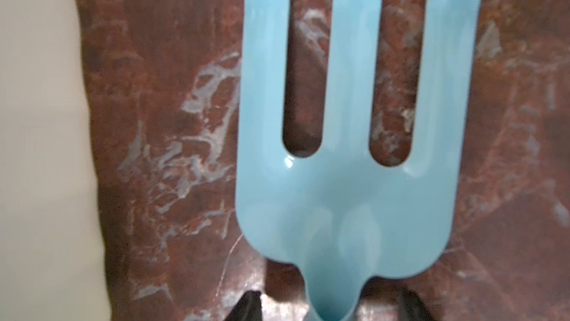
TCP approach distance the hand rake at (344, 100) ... 1.8 centimeters
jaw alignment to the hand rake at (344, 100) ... right 0.4 centimeters, up 5.9 centimeters
